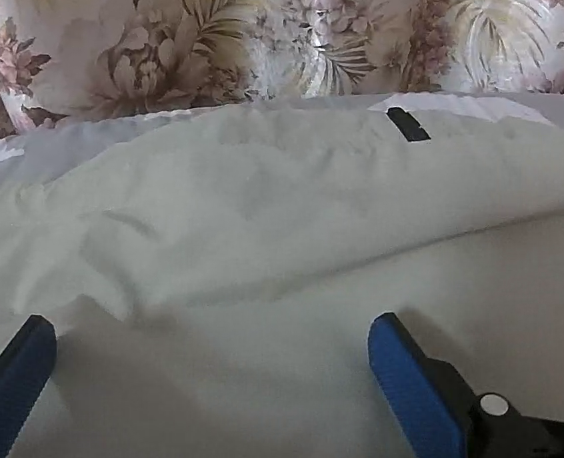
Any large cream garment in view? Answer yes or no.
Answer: Yes
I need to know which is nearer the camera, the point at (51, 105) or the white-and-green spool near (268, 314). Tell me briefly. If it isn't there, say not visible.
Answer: not visible
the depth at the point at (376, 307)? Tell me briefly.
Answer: The distance from the camera to the point at (376, 307) is 5.1 inches.
